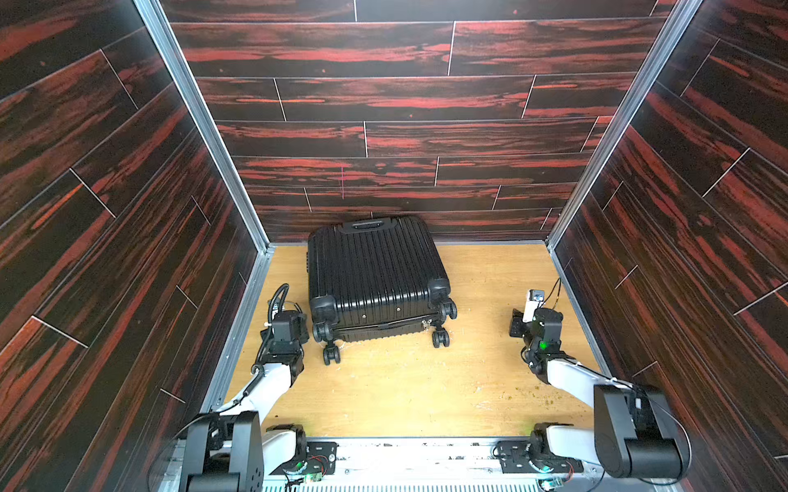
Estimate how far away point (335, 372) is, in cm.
89.5
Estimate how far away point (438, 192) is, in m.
1.05
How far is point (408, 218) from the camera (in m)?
1.01
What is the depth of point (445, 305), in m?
0.81
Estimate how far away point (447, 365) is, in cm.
90.9
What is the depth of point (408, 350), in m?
0.94
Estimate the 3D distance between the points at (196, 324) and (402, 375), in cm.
60.2
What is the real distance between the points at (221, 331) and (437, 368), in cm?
70.2
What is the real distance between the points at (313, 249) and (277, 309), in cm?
23.0
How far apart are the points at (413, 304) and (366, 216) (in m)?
0.46
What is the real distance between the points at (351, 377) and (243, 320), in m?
0.45
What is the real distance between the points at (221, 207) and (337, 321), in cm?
55.5
